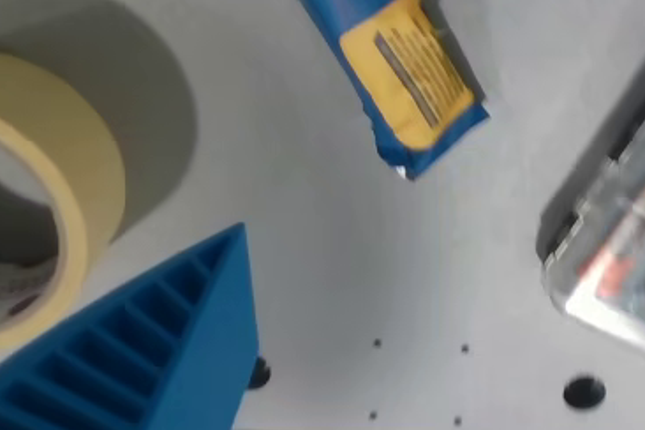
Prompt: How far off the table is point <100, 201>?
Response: It's 2.9 cm up.

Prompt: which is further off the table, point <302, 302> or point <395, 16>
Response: It's point <395, 16>.

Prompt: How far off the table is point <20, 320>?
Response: It's 4.9 cm up.

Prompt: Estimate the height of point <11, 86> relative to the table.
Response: It's 2.6 cm up.

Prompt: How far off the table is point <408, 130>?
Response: It's 2.8 cm up.

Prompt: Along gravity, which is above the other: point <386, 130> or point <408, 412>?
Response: It's point <386, 130>.

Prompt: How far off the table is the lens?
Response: It's 37.7 cm up.

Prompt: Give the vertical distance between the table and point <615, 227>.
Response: Its height is 1.7 cm.

